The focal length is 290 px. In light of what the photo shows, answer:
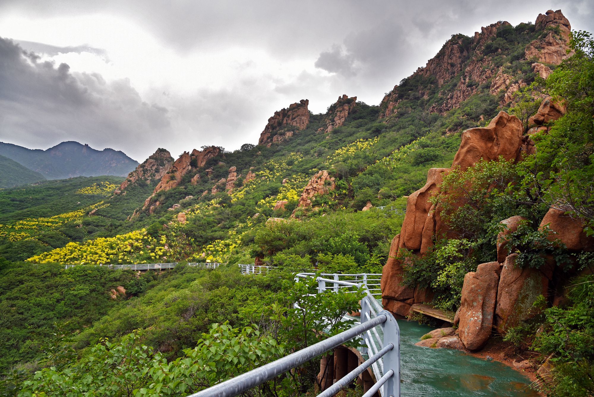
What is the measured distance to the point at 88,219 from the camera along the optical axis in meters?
59.8

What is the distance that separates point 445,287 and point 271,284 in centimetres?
795

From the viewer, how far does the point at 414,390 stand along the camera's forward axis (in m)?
3.91

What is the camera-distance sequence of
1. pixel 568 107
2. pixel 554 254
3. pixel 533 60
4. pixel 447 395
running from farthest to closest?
1. pixel 533 60
2. pixel 568 107
3. pixel 554 254
4. pixel 447 395

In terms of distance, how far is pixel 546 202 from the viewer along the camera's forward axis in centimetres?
564

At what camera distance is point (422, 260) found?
8953mm

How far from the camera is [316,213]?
2844 cm

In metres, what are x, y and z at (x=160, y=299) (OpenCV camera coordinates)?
(-10.40, 7.65, 22.33)

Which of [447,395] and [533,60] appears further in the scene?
[533,60]

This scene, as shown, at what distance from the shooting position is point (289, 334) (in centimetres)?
330

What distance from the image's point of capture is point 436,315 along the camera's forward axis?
7605 millimetres

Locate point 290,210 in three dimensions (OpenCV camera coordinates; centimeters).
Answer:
(-81, 151, 3544)

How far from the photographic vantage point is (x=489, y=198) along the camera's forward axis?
7910 mm

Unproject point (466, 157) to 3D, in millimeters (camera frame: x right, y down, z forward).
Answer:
(5332, -1292, 9234)

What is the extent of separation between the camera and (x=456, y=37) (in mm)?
71000

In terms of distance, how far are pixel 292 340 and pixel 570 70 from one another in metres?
9.09

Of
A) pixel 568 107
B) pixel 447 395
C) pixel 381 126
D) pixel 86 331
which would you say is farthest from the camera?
pixel 381 126

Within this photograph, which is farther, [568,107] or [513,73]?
[513,73]

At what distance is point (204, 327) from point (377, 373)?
10.4 metres

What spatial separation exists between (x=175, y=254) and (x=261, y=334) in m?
38.2

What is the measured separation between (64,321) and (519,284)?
2886cm

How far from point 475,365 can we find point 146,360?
541 cm

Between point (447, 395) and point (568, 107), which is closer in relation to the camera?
point (447, 395)
